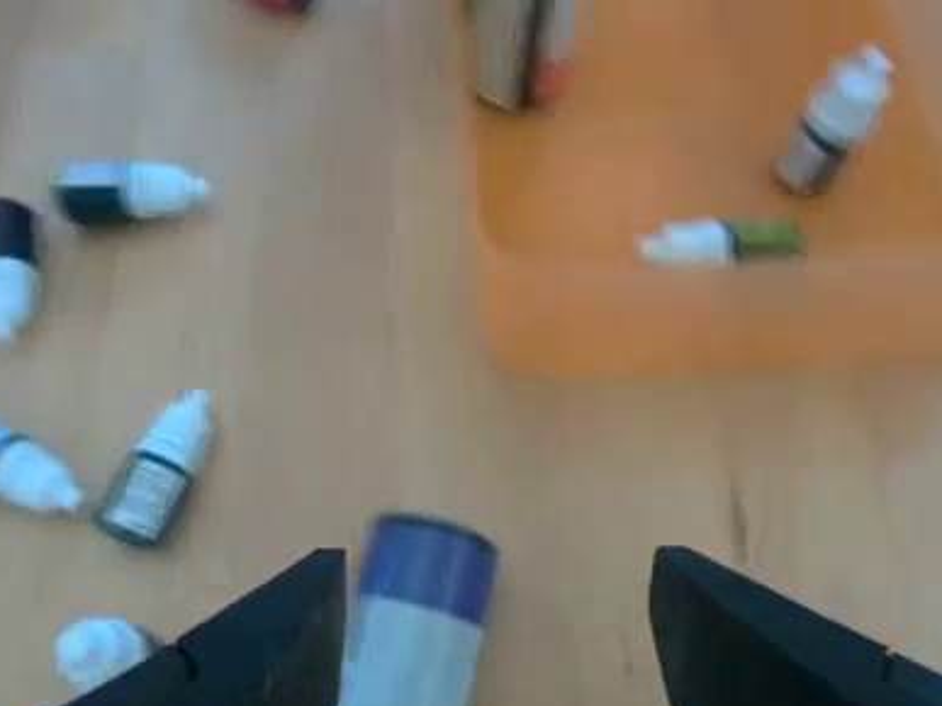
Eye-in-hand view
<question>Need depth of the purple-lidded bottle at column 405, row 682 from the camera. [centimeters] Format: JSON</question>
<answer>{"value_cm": 17.8}</answer>
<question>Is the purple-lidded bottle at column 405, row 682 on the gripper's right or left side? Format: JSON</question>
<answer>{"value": "left"}</answer>
